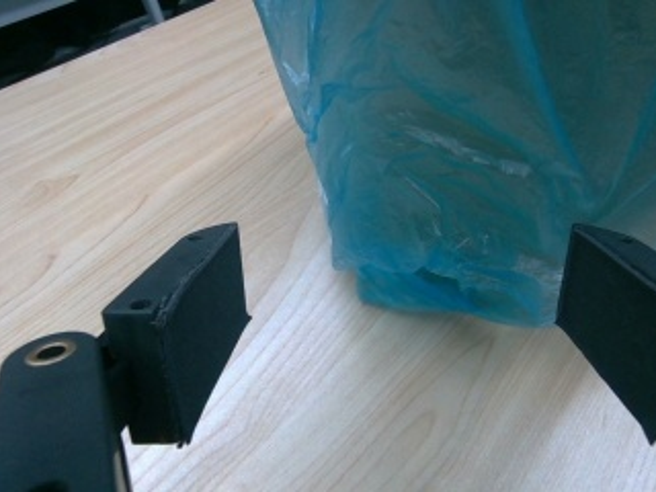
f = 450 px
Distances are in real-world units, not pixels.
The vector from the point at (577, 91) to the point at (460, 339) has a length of 13.0 centimeters.
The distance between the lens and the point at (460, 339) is 21.1 centimeters.
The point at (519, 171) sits 13.9 centimeters from the camera.
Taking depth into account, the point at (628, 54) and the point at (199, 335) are 12.0 centimeters apart.
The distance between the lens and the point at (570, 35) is 10.7 centimeters.
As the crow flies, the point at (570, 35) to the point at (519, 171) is 4.3 centimeters.
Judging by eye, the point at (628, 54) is 10.5 centimeters from the camera.
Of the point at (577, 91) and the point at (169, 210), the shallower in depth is the point at (577, 91).
